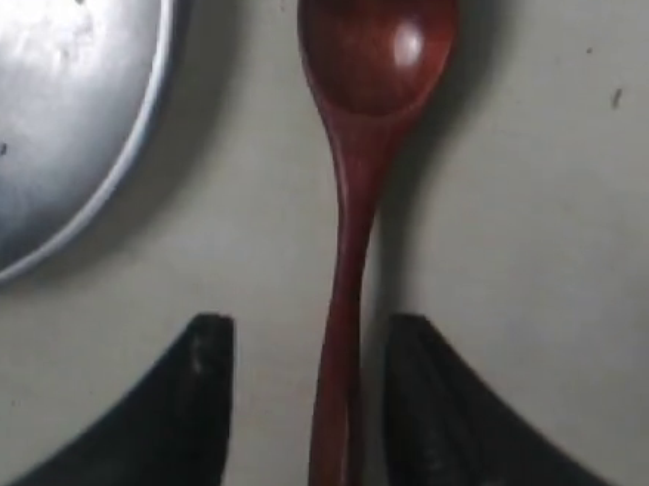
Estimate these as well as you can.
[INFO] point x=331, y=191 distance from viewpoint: 7.8 inches.
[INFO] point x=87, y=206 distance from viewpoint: 7.9 inches.
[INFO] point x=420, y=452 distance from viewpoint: 3.7 inches.
